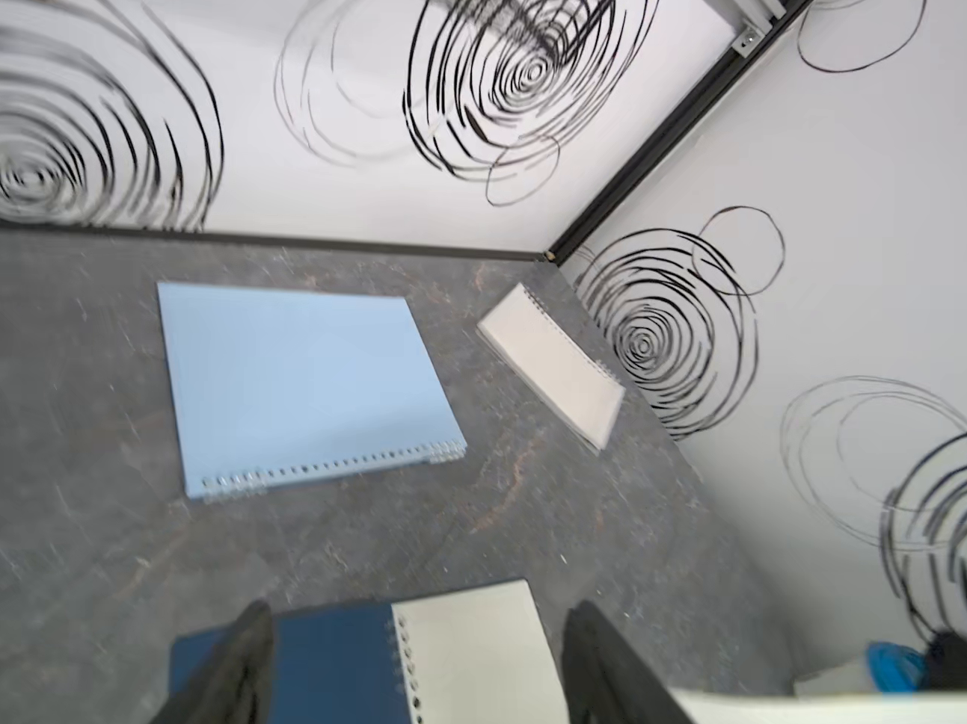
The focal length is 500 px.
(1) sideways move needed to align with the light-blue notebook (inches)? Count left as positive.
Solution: +4.4
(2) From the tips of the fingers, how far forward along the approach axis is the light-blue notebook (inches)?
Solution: 13.0
